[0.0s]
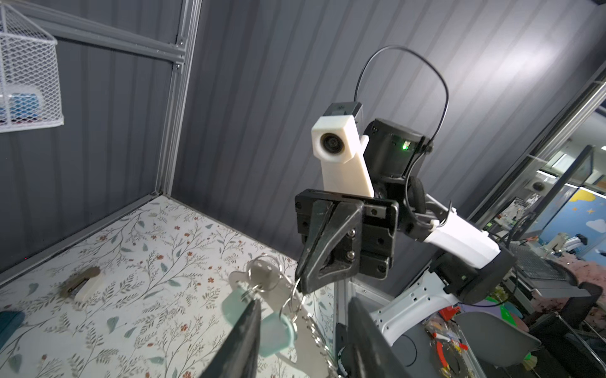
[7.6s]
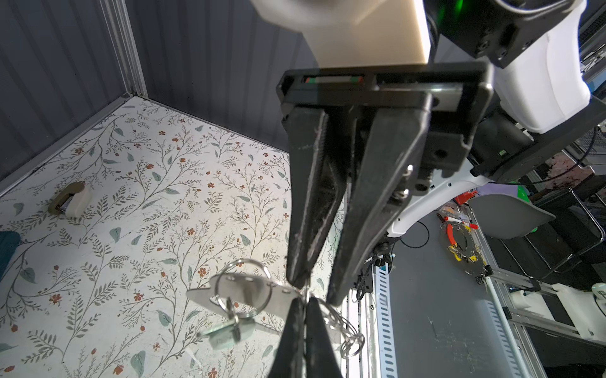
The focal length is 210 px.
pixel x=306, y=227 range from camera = 102 mm
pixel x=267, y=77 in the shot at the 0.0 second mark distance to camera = 625 mm
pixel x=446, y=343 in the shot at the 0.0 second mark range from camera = 754 mm
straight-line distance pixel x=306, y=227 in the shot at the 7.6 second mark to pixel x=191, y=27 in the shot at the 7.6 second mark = 664 mm
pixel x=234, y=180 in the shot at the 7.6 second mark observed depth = 589 mm
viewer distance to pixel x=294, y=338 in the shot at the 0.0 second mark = 135 mm
